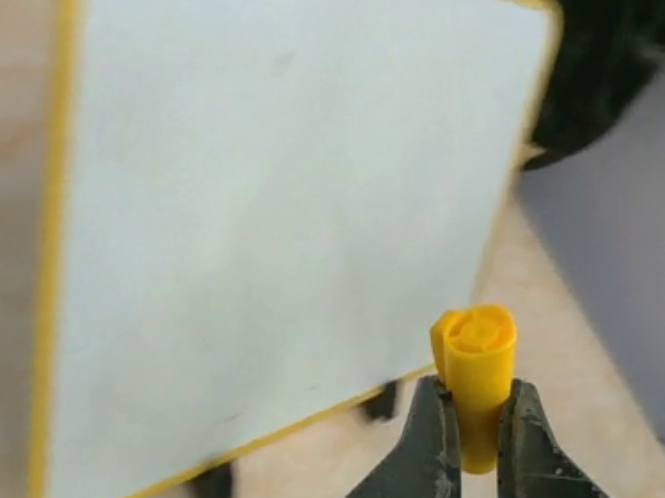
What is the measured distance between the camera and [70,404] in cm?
34.7

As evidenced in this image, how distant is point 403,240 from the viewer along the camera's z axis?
0.491 metres

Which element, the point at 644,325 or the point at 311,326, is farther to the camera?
the point at 644,325

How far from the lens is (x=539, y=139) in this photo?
704 millimetres

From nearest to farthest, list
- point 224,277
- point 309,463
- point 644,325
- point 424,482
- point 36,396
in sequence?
1. point 424,482
2. point 36,396
3. point 224,277
4. point 309,463
5. point 644,325

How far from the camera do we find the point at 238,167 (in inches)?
14.31

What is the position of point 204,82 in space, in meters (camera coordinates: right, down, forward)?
(-0.050, -0.067, 0.332)

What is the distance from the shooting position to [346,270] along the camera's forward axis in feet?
1.508

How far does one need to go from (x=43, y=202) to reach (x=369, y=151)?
207mm

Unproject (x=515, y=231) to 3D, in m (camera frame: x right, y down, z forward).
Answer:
(0.203, -0.020, 0.834)

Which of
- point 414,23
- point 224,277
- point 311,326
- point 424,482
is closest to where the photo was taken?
point 424,482

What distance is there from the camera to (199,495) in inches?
16.90

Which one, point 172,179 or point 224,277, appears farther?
point 224,277

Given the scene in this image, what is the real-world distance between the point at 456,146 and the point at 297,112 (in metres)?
0.148

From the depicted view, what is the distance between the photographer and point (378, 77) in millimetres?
409

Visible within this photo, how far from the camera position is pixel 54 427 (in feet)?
1.134

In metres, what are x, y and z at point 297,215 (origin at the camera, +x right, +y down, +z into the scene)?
(-0.016, -0.017, 0.406)

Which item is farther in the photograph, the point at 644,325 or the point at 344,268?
the point at 644,325

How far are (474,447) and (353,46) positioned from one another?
28.6 centimetres

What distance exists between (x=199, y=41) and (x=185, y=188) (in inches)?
2.44

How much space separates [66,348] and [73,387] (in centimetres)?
2.0

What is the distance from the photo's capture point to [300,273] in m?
0.429

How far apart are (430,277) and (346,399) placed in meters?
0.102
